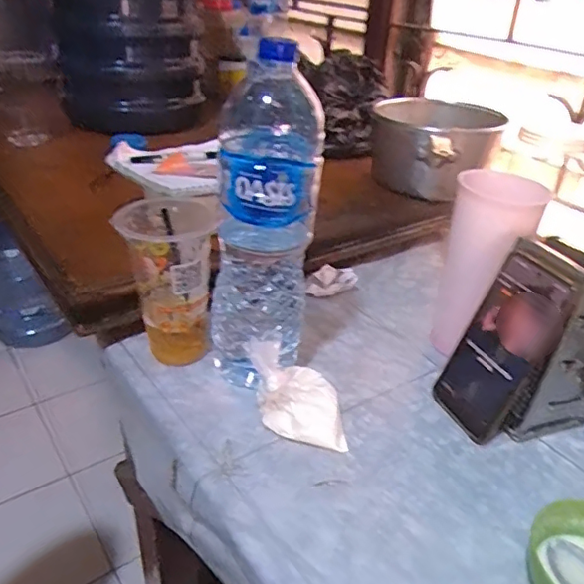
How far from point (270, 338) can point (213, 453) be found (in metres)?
0.110

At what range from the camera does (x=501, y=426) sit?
507 millimetres

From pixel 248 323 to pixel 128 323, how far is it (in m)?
0.162

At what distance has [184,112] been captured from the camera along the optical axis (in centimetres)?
105.6

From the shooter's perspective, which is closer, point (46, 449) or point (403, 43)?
point (403, 43)

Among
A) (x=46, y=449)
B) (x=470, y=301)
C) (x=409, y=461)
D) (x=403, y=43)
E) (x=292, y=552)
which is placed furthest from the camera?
(x=46, y=449)

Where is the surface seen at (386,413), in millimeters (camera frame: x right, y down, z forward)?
(92, 118, 543)

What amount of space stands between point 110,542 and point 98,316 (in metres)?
0.853

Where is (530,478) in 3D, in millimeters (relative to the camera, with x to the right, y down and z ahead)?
(207, 161, 482)

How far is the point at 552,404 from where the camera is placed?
20.17 inches

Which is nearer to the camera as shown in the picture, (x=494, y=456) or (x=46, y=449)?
(x=494, y=456)

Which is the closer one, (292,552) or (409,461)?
(292,552)

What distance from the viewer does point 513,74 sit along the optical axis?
0.901m

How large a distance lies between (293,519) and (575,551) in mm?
206

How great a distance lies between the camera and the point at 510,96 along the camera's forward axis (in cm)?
88.7

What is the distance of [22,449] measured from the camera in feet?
4.756

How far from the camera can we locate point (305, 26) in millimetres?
1215

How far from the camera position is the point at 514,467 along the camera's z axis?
0.491 meters

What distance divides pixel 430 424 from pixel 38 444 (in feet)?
4.116

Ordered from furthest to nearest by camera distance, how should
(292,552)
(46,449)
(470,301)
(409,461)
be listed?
(46,449) → (470,301) → (409,461) → (292,552)

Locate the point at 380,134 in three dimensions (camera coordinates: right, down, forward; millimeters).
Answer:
(123, -218, 776)

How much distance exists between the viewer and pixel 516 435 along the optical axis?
0.522 meters

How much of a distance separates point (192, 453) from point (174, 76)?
2.331 ft
